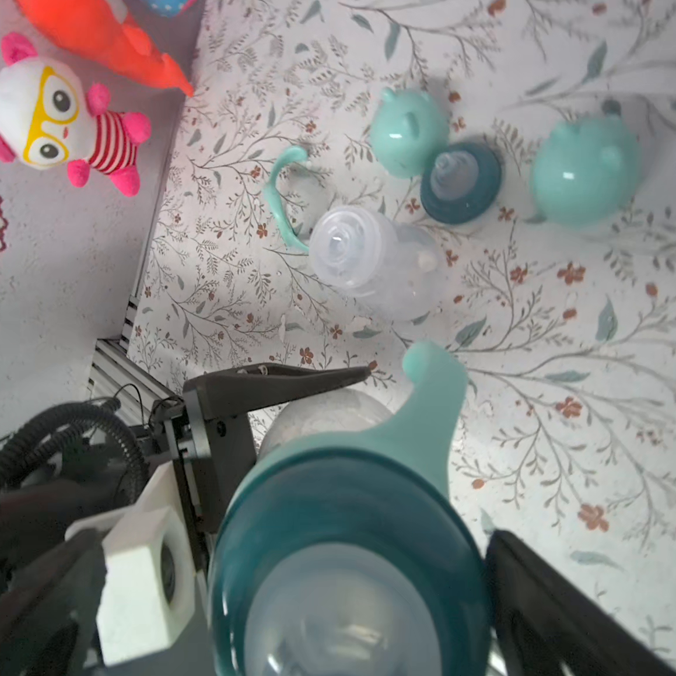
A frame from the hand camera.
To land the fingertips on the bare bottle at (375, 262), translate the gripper 2.0 in to the right, 0.5 in up and 7.3 in forward.
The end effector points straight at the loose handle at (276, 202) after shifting 0.9 in to the left and 0.8 in up.
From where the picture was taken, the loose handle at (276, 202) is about 15.9 in away.
